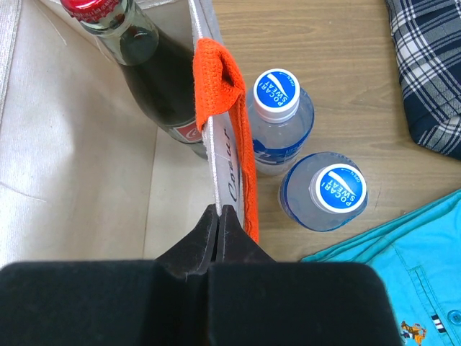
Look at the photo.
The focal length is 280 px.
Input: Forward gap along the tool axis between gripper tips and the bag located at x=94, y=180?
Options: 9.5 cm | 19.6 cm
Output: 9.5 cm
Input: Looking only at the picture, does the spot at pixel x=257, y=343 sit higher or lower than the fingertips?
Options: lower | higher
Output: lower
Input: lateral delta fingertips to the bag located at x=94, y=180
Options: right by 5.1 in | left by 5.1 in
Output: left by 5.1 in
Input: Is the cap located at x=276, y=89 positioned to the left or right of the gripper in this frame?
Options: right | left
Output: right
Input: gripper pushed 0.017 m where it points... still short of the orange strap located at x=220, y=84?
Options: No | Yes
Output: Yes
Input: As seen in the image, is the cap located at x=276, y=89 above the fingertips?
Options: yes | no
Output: yes
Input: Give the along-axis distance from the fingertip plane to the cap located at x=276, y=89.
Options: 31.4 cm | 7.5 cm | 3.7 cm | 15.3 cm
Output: 7.5 cm
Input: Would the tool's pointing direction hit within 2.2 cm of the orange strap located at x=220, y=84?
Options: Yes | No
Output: No
